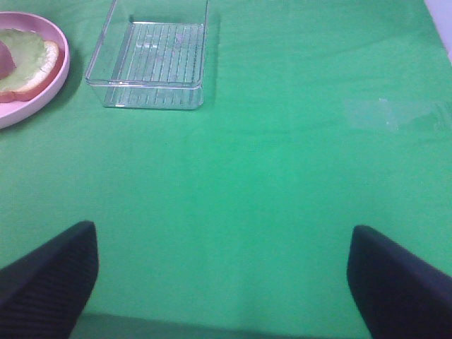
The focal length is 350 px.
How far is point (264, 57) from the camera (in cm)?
48.4
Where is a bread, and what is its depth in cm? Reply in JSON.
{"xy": [47, 70], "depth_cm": 43.4}
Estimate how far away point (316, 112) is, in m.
0.427
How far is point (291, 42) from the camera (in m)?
0.503
